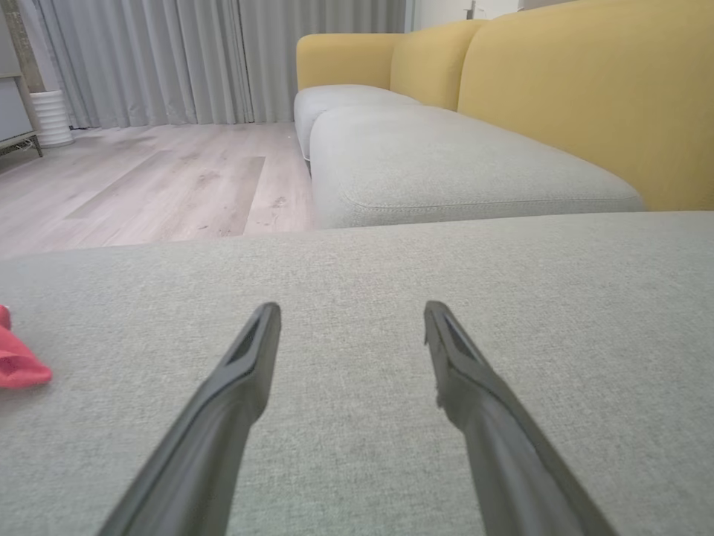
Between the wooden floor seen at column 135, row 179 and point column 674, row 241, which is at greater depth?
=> wooden floor seen at column 135, row 179
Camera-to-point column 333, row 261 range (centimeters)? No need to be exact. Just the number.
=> 31
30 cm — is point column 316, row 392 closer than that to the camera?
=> Yes.
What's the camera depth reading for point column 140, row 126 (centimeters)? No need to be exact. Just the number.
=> 325
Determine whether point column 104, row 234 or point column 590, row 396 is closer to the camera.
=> point column 590, row 396
